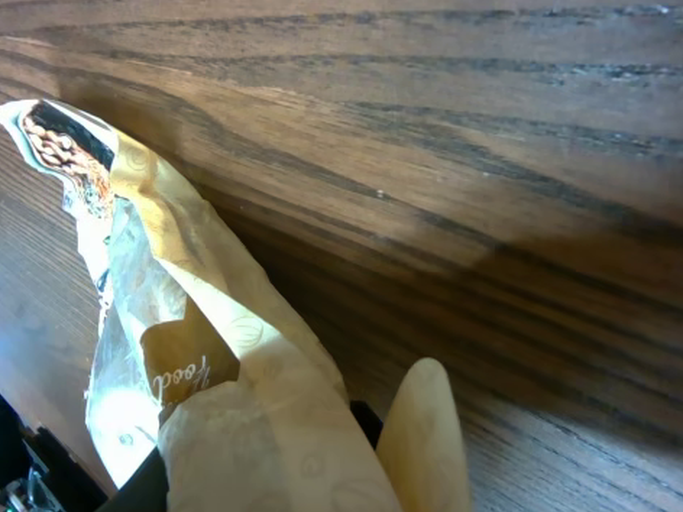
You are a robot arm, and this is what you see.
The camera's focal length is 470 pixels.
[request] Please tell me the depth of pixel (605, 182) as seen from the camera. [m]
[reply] It's roughly 0.065 m from the lens.
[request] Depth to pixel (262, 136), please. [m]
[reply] Estimated at 0.096 m.
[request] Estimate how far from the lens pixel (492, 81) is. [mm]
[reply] The depth is 67 mm.
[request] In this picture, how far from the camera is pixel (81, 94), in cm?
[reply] I'd estimate 13.0 cm.
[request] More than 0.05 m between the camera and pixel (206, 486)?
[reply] yes
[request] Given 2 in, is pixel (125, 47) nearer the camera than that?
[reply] no
